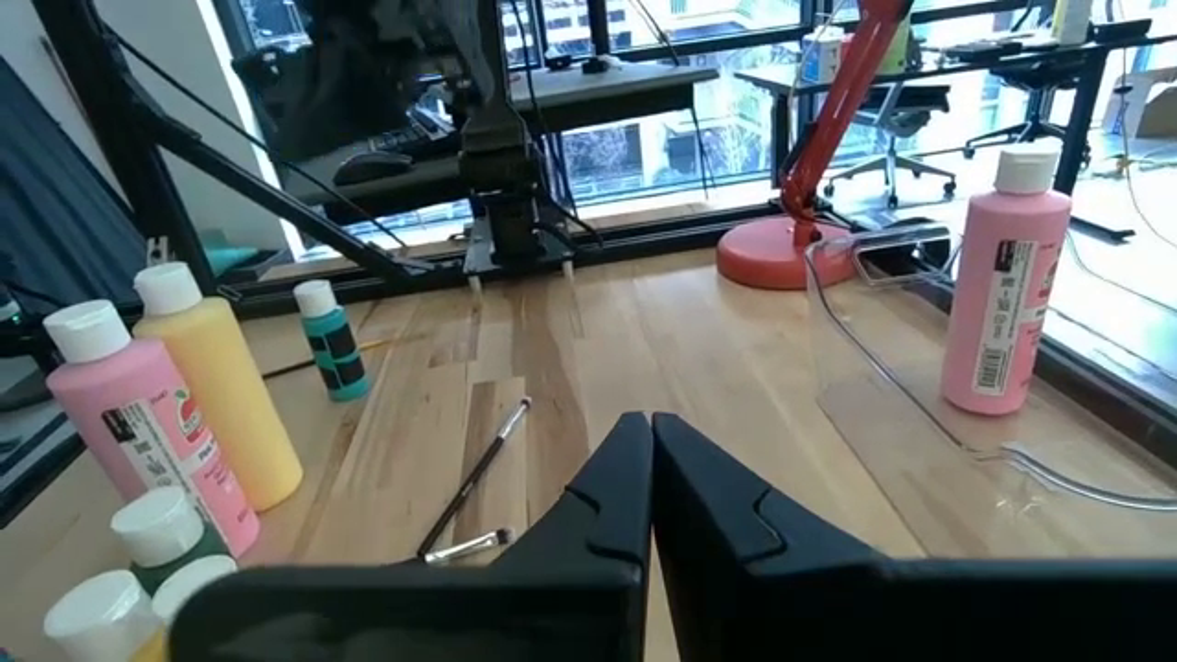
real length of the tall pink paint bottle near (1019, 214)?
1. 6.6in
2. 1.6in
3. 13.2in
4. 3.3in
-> 1
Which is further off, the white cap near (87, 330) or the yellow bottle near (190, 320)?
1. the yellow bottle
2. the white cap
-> 1
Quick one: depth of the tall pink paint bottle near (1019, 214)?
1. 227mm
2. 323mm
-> 2
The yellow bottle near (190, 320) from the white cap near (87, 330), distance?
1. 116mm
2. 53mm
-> 2
